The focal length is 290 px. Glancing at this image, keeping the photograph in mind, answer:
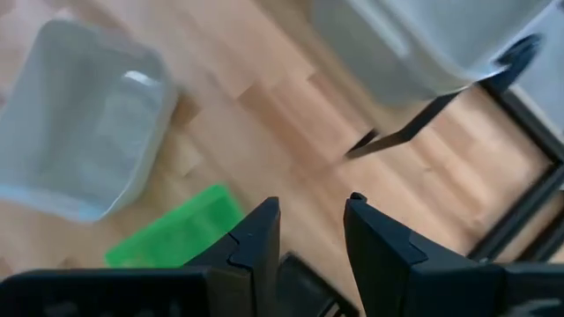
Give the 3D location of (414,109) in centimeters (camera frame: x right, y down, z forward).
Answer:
(10.6, -4.2, 23.8)

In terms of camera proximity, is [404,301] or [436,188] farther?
[436,188]

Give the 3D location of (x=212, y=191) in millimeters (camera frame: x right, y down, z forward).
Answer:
(-98, 42, 375)

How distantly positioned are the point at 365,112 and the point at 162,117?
245mm

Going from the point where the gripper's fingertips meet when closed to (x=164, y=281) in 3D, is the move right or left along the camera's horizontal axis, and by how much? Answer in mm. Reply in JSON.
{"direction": "left", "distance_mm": 26}

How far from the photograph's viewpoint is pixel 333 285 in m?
0.383

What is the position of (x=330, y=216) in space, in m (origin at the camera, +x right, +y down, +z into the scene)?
(0.059, 0.077, 0.390)

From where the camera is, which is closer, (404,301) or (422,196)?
(404,301)

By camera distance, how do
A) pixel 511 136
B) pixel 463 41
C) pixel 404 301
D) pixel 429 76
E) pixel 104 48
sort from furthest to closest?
pixel 511 136
pixel 104 48
pixel 463 41
pixel 429 76
pixel 404 301

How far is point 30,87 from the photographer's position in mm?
317

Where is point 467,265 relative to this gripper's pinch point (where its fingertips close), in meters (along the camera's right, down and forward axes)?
(0.027, 0.003, -0.051)

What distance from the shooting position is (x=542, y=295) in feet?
0.118

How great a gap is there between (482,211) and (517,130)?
132mm

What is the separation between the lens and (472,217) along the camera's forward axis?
0.407 metres

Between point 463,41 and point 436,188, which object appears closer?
point 463,41

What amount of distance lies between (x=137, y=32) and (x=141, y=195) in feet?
0.732

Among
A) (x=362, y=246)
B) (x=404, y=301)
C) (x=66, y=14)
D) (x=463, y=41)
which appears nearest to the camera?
(x=404, y=301)

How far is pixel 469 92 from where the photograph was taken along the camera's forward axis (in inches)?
16.42

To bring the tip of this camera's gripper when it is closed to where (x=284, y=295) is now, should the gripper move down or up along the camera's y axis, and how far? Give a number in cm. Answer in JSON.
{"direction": "down", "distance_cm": 14.5}

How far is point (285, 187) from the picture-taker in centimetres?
38.8

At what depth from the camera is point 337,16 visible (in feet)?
0.654

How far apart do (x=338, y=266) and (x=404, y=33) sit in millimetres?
313

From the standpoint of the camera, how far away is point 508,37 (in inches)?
8.35

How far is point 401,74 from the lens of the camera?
0.185 metres

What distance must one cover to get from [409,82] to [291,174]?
0.228 metres

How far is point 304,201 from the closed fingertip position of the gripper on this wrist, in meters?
0.283

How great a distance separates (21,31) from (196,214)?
1.106 ft
